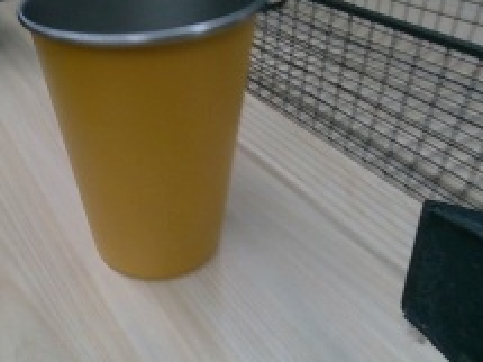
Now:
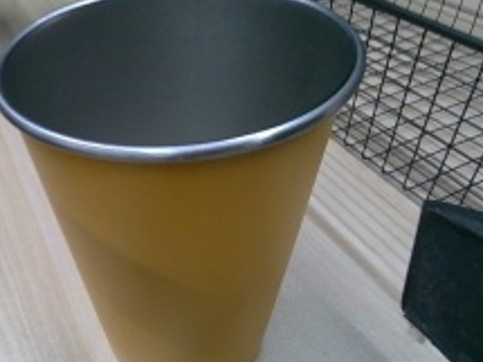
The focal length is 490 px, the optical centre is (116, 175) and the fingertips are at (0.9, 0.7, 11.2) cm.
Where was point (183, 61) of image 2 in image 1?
[151, 24]
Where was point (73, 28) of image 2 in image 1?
out of view
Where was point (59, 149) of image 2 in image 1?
[66, 44]
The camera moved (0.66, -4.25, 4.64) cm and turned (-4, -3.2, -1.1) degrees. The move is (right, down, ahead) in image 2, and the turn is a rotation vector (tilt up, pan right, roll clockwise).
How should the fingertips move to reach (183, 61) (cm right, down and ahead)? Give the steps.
In image 1: (151, 24)
Lens distortion: small
Corrected for the turn = (151, 24) rotated by (4, 3.2, 1.1) degrees = (183, -14)
Parallax in y = -14 - 61 = -75 px
Pixels from centre = -14 - 175 = -189 px
Depth = (focal length * move down - pixels from centre * move ahead) / parallax = (490 * (-4.25) - (-189) * 4.64) / (-75) = (-2082.5 - (-876.96)) / (-75) = -1205.54 / (-75) = 16.1 cm
Right of the camera = (x - centre x) * depth / focal length = (183 - 116) * 16.1 / 490 = 2.2 cm
Down from the camera = (y - centre y) * depth / focal length = (61 - 175) * 16.1 / 490 = -3.7 cm
From the fingertips = (right, down, depth) - fingertips = (2.2, -3.7, 16.1) - (0.9, 0.7, 11.2) = (1.3, -4.4, 4.9) cm
Would closing now pinch that exact spot? no
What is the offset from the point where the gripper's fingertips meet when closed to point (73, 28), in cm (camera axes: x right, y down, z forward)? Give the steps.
In image 1: out of view, so can't triangulate
Depth by eye ≈ 14.4 cm
Right of the camera = (x - centre x) * depth / focal length = (73 - 116) * 14.4 / 490 = -1.3 cm
Down from the camera = (y - centre y) * depth / focal length = (28 - 175) * 14.4 / 490 = -4.3 cm
From the fingertips = (right, down, depth) - fingertips = (-1.3, -4.3, 14.4) - (0.9, 0.7, 11.2) = (-2.2, -5.0, 3.2) cm
Would closing now pinch that exact spot? no
